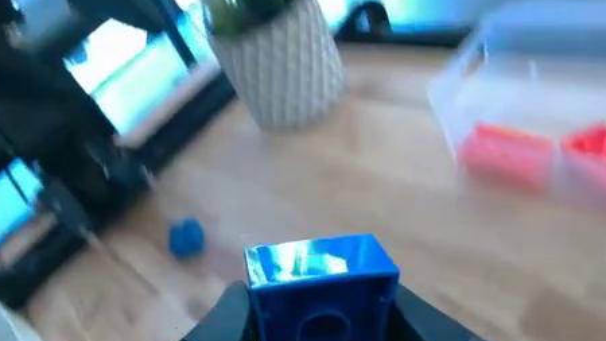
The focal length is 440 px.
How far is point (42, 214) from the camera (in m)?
0.680
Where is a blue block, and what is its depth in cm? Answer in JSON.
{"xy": [325, 279], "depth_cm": 8.7}
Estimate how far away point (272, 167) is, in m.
0.517
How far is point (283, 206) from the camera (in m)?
0.466
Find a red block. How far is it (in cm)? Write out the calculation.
Pixel: (504, 154)
Edges: (463, 144), (552, 167)
Size in pixels = √((552 − 463)² + (167 − 144)²) = 92 px
Actual size ≈ 7.9 cm
Distance = focal length × actual size / size in pixels = 440 × 7.9 / 92 = 37.8 cm
